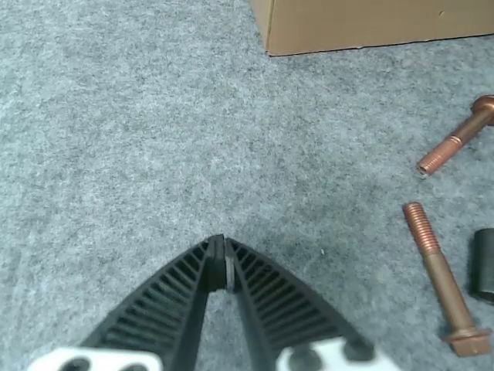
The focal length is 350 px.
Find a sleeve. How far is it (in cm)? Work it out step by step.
Pixel: (485, 262)
Opposite edges: (481, 229), (481, 297)
Size in pixels = 297 − 229 = 68 px
True size ≈ 3.4 cm
Depth = focal length × true size / size in pixels = 350 × 3.4 / 68 = 17.5 cm
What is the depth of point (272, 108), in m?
0.220
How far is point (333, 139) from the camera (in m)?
0.212
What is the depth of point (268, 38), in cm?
22.6
